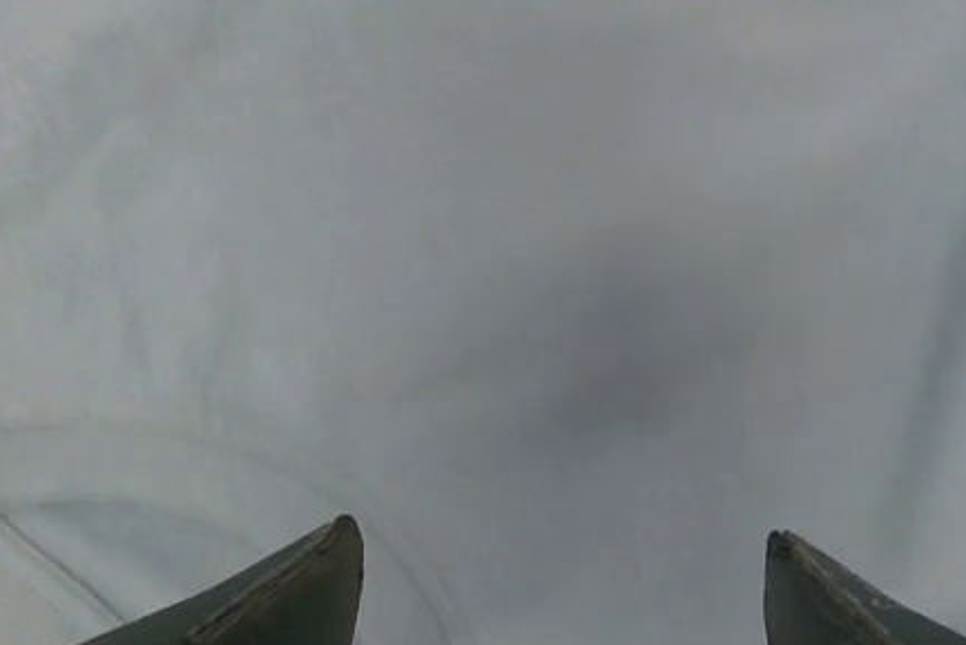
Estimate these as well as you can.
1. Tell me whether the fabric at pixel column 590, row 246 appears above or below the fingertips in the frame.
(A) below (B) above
B
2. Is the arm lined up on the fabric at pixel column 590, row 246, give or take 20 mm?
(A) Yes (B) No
B
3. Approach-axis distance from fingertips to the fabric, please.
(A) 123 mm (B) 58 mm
A
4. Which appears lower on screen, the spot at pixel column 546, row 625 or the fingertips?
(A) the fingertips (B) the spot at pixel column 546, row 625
B
